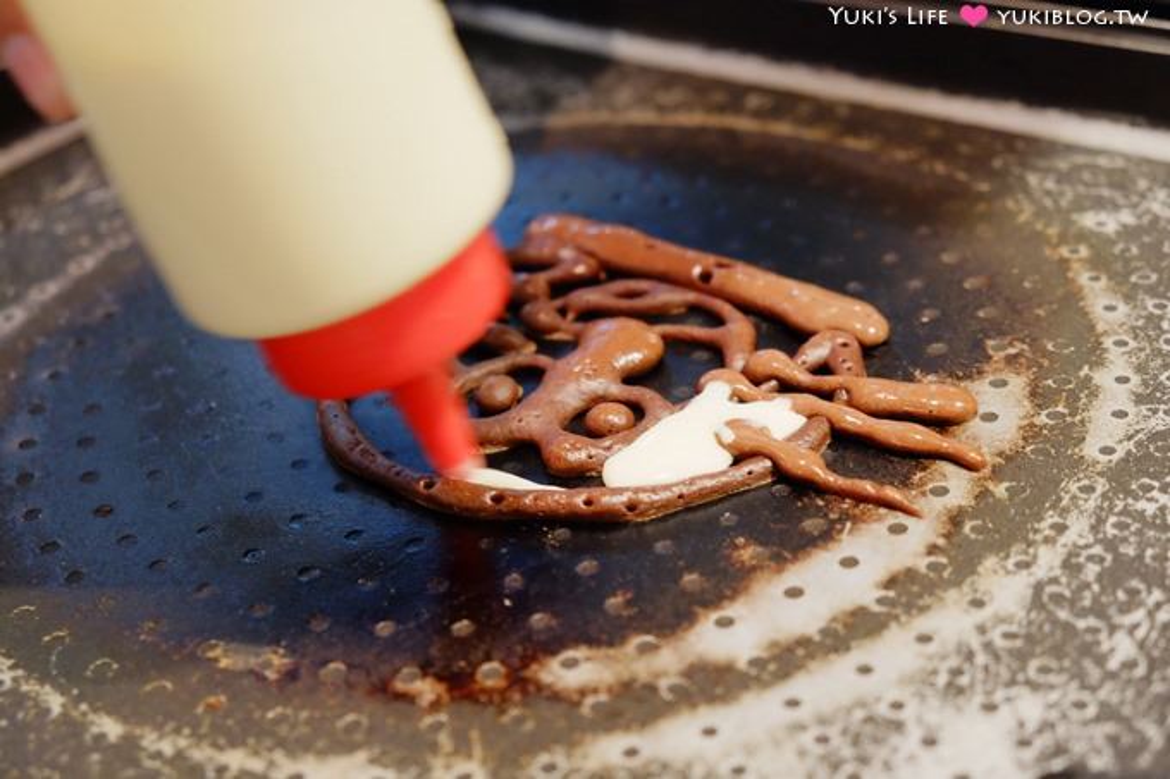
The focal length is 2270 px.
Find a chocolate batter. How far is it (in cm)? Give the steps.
Pixel: (634, 406)
Edges: (319, 411), (964, 391)
Size in pixels = √((964 - 319)² + (411 - 391)²) = 645 px
True size ≈ 15.4 cm
Depth = focal length × true size / size in pixels = 2270 × 15.4 / 645 = 54.2 cm
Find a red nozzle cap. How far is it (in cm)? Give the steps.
Pixel: (406, 349)
Edges: (300, 394), (508, 293)
Size in pixels = √((508 - 300)² + (394 - 293)²) = 231 px
True size ≈ 4.3 cm
Depth = focal length × true size / size in pixels = 2270 × 4.3 / 231 = 42.3 cm
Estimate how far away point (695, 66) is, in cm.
69.9
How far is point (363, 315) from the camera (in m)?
0.415
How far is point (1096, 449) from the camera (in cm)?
50.7
